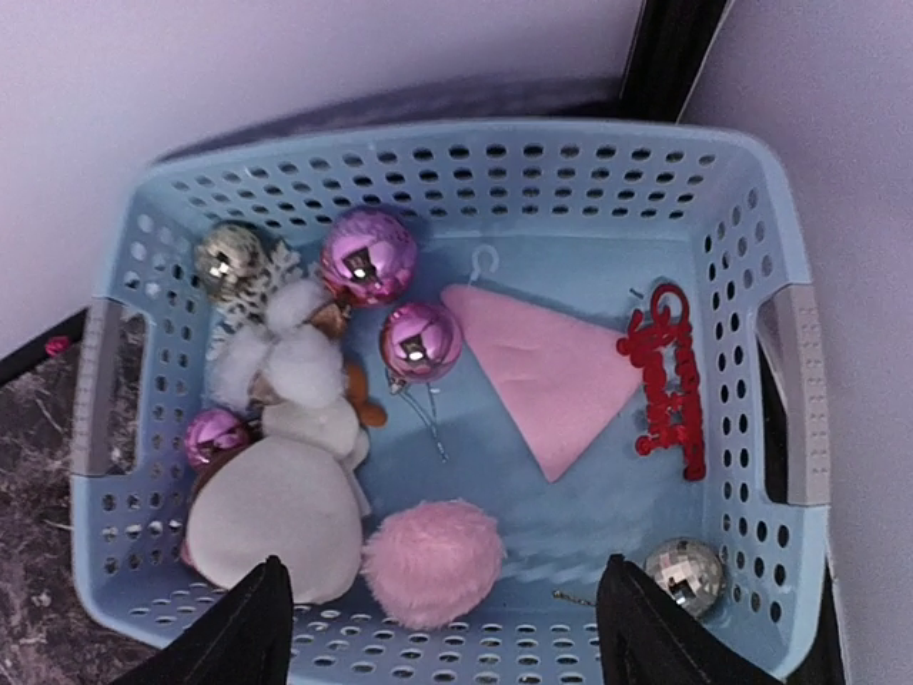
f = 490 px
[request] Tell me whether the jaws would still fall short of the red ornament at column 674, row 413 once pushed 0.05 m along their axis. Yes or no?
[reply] Yes.
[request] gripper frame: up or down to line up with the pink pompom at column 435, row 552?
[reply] Down.
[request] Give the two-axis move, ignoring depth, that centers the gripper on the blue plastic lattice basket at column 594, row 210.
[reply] Right by 0.072 m, up by 0.049 m.
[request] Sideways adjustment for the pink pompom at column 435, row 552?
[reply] Left by 0.004 m.
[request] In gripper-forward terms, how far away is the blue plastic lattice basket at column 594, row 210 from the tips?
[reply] Around 0.170 m.
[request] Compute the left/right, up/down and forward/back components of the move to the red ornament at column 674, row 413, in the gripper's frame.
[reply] Right by 0.110 m, down by 0.036 m, forward by 0.119 m.
